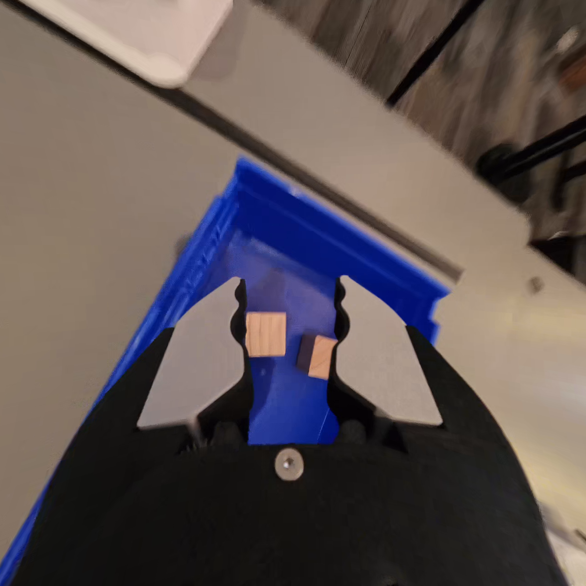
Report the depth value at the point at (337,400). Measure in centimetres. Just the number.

7.3

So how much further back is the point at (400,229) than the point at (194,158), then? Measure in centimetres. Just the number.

8.2

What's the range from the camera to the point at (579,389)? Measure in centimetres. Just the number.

48.6

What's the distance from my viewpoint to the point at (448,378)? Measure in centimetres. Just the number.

7.3

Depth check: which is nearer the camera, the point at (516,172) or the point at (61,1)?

point at (61,1)

